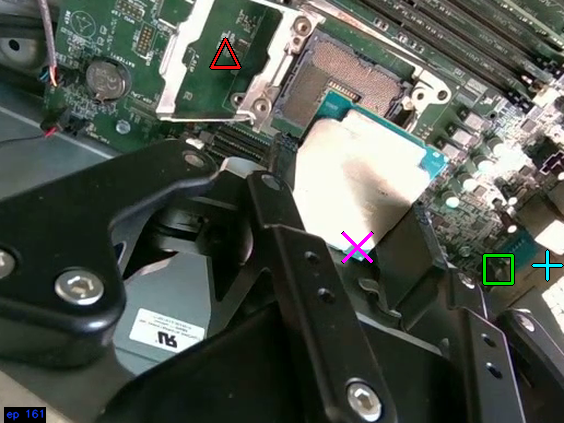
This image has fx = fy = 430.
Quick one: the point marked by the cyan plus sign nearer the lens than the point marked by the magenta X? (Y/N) N.
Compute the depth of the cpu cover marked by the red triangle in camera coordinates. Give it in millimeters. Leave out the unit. 225
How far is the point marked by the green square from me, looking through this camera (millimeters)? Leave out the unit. 283
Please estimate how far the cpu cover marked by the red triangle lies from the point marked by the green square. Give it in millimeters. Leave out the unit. 221
